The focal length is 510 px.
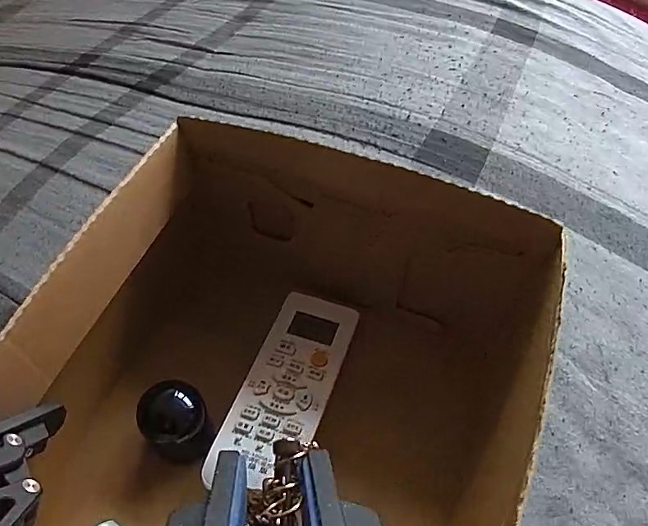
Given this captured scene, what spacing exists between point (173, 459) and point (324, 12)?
542mm

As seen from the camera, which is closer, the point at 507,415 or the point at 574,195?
the point at 507,415

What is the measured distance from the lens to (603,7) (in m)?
0.652

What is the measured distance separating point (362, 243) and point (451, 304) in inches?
2.56

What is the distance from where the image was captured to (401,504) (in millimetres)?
248

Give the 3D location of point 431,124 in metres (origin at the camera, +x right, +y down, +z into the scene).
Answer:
(0.099, -0.128, 0.444)

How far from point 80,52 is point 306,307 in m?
0.457

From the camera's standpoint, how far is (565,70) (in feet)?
1.764

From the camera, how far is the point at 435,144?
42.7cm

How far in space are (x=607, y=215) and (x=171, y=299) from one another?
0.364m

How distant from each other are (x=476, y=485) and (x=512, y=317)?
3.87 inches

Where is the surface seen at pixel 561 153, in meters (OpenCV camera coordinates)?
(0.226, -0.109, 0.440)

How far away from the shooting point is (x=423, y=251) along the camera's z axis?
0.276m

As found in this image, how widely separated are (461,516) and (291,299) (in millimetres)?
163

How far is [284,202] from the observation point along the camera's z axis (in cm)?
29.0

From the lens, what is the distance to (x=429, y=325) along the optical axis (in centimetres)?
31.3

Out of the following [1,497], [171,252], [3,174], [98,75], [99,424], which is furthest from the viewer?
[98,75]

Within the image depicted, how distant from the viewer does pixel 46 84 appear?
48.7cm

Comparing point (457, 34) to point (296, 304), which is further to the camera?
point (457, 34)

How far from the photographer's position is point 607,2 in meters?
0.816

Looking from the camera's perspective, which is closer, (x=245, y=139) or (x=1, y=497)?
(x=1, y=497)

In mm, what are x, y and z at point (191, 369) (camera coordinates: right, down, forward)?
(-79, 63, 291)

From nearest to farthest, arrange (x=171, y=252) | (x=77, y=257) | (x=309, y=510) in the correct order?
1. (x=309, y=510)
2. (x=77, y=257)
3. (x=171, y=252)
